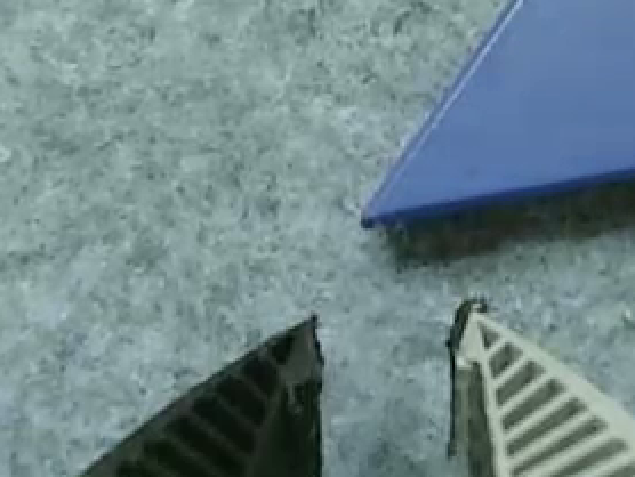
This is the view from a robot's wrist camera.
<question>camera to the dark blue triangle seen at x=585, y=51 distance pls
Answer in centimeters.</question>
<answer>12.4 cm.</answer>
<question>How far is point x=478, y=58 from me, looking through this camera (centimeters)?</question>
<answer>12.6 cm.</answer>
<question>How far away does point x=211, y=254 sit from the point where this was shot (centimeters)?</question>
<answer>14.2 cm.</answer>
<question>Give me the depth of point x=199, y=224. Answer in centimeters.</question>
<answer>14.2 cm.</answer>
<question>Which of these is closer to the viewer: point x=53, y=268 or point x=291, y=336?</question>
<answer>Point x=291, y=336.</answer>
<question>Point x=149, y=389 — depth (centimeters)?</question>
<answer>14.3 cm.</answer>
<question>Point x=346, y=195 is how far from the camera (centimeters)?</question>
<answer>13.8 cm.</answer>
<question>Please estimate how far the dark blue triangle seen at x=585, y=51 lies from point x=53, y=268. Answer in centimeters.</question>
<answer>7.8 cm.</answer>
